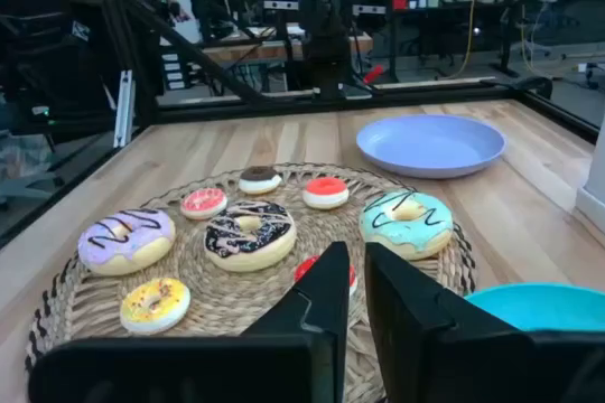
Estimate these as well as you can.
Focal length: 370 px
> Is the tool tip left of the chocolate-iced donut at 251,235?
No
> Is the tool tip left of the mint-iced donut at 422,228?
Yes
> What depth would a depth sensor at the camera report for the chocolate-iced donut at 251,235?
308mm
> How far past the fingertips, in the pointing direction, is the mint-iced donut at 422,228?
181mm
